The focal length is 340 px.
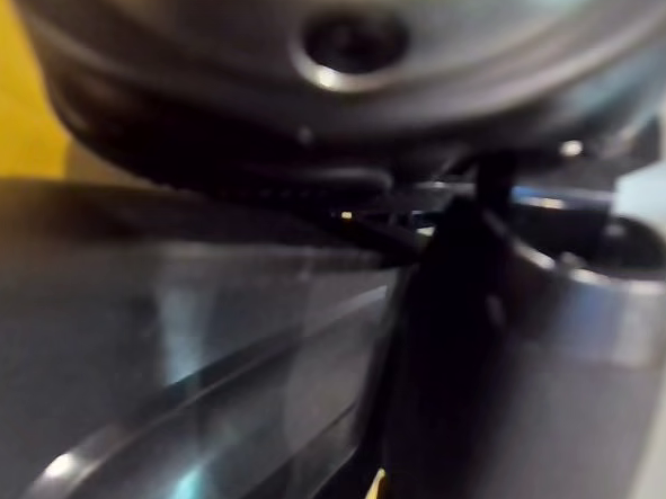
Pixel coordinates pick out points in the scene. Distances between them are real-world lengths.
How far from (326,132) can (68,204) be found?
3.4 centimetres

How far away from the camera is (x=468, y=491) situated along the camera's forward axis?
0.054 meters

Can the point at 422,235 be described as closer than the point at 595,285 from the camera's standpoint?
No

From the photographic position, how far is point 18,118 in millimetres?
77

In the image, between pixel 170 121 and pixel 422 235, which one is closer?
pixel 170 121

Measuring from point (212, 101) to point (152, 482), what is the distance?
5.1cm

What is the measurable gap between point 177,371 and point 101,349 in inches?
0.46

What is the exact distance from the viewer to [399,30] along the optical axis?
0.043 meters

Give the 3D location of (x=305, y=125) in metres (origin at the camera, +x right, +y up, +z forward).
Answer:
(-0.004, 0.017, 0.046)

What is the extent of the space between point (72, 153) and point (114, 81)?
0.109 ft

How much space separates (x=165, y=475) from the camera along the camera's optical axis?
0.045 m

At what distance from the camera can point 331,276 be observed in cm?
6.2

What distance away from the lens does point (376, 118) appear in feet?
0.157

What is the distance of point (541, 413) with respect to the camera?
0.046 metres

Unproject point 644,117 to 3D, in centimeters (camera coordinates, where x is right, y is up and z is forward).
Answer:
(4.3, 1.8, 4.6)

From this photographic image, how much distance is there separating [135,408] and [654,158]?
0.115 m

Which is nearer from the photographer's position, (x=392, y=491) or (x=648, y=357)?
(x=648, y=357)

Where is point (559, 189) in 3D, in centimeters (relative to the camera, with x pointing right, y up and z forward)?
(2.9, 0.8, 4.4)

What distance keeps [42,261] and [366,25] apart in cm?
4.6

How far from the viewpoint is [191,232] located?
47 mm

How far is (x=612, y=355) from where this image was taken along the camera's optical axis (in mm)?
40
